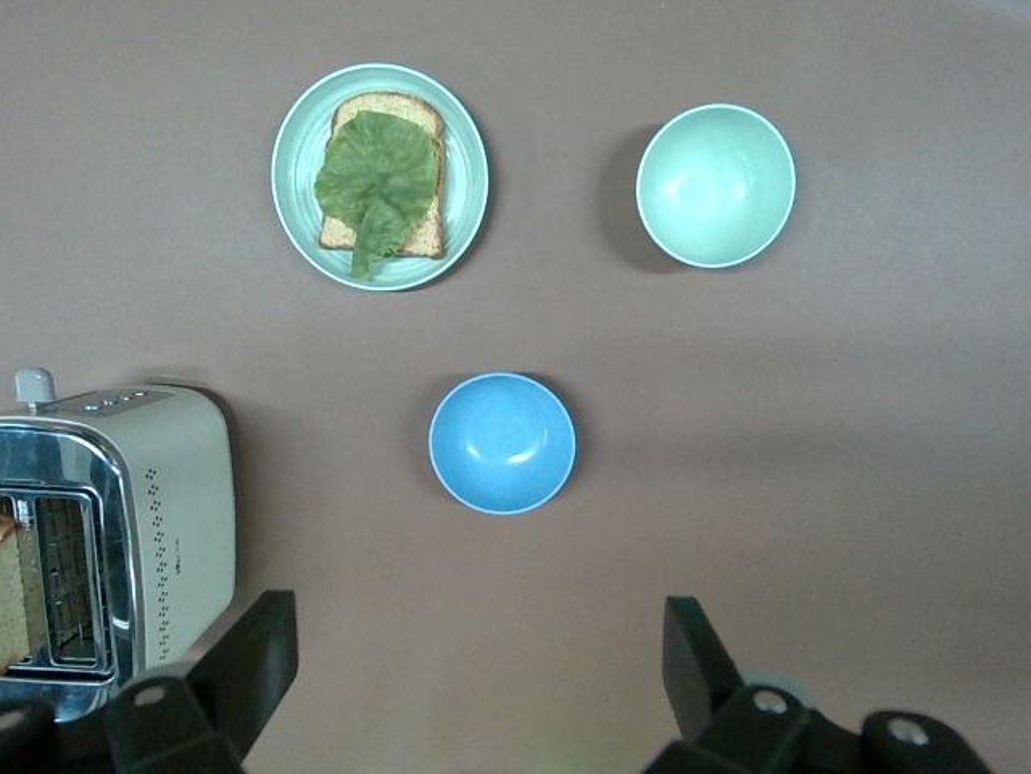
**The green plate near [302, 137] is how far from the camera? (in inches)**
23 in.

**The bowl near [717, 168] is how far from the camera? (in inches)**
22 in.

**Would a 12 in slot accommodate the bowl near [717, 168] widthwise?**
Yep.

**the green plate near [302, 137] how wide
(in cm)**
20 cm.

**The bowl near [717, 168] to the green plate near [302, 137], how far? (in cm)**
38 cm.

